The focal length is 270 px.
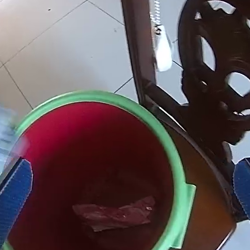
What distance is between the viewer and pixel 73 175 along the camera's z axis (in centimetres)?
47.4

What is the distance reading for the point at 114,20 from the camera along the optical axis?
51.98 inches

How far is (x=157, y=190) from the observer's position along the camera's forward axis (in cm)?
48.5

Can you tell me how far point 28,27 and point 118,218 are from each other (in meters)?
1.334

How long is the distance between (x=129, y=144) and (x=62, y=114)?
11.5 cm

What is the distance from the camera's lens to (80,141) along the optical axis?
16.94 inches

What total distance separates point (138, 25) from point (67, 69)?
89.6 cm

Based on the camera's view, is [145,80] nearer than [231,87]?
No

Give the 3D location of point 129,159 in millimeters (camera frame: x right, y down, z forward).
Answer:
(7, 62, 480)

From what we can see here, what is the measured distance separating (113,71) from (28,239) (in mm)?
944

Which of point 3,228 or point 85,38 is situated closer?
point 3,228

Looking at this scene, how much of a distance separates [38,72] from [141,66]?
0.920m

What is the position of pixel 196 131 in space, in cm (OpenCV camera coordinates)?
(12.4, 1.4, 46.6)

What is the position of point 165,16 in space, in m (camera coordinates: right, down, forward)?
(0.203, -0.537, 1.263)

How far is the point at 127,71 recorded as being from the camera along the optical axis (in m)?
1.180

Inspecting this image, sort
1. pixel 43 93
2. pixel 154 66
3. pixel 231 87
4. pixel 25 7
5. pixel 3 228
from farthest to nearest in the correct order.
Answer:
pixel 25 7
pixel 43 93
pixel 154 66
pixel 231 87
pixel 3 228

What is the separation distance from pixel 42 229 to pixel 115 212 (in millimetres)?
139

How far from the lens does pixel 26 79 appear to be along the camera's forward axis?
50.40 inches

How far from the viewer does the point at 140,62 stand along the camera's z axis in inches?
19.28

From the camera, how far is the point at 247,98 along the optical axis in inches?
11.76

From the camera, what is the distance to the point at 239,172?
106 mm

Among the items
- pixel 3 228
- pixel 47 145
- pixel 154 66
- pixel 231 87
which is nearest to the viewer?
pixel 3 228

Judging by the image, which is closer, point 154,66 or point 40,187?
point 40,187
